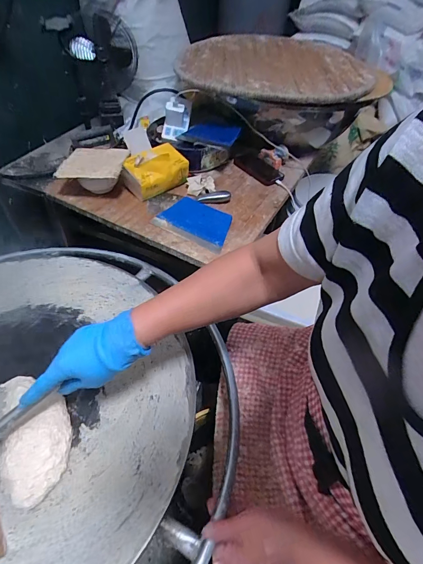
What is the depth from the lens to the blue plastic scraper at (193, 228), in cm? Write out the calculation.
Opposite edges: (156, 215), (222, 248)
Real span across the view ≈ 18.7 cm
Apparent span = sqrt((222 - 156)^2 + (248 - 215)^2) = 74 px
Focal length ≈ 310 px
Distance from the camera = focal length * real span / apparent span = 310 * 18.7 / 74 = 78.3 cm
